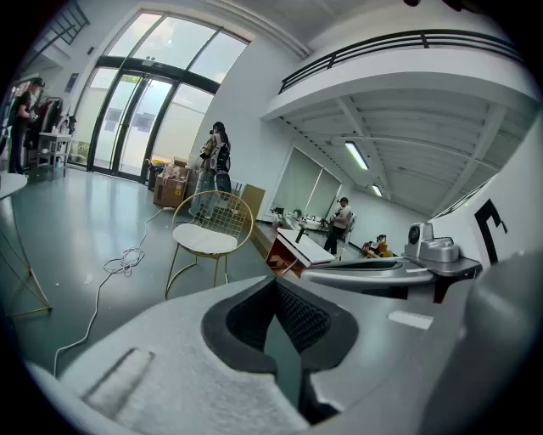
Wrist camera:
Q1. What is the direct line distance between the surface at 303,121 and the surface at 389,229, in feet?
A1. 16.5 feet

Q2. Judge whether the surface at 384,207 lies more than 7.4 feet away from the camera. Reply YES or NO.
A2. YES

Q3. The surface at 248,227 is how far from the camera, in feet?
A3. 8.7 feet

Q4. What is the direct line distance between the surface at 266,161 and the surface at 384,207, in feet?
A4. 16.3 feet

